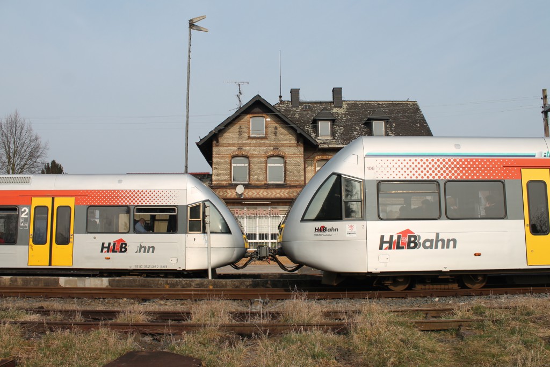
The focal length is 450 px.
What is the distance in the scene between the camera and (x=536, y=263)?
9492 mm

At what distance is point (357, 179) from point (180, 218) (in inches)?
209

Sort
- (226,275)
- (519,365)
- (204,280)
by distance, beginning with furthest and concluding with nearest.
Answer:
(226,275) > (204,280) > (519,365)

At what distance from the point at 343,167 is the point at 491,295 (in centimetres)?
389

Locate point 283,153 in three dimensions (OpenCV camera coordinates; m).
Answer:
(0.51, -1.80, 27.44)

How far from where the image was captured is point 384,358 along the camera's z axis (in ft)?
17.6

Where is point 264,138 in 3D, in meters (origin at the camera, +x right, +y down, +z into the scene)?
(-0.64, -2.74, 27.73)

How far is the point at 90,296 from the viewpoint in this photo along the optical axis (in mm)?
10133

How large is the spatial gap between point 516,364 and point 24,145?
1749 inches

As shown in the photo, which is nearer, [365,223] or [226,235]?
[365,223]

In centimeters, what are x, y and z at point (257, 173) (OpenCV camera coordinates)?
(-105, -62, 2727)

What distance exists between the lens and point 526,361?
5113 millimetres

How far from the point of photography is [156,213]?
41.0ft

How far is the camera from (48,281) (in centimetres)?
1186

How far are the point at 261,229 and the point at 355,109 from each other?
508 inches

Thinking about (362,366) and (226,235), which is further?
(226,235)

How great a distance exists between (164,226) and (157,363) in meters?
7.61

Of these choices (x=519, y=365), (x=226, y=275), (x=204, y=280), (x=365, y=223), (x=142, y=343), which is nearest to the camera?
(x=519, y=365)

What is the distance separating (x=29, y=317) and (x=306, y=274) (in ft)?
26.6

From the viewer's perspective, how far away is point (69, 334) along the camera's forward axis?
6160mm

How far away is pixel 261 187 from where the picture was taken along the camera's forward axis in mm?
26875

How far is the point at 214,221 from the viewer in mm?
12492
